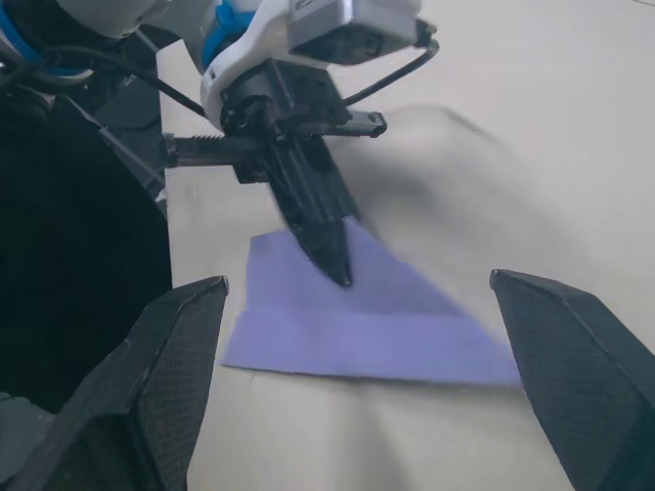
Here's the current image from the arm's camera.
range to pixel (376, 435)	17.4 cm
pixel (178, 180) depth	36.2 cm
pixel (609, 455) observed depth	6.1 cm
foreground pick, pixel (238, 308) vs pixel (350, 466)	Pixel (350, 466)
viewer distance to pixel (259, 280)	23.4 cm
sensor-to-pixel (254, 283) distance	23.6 cm
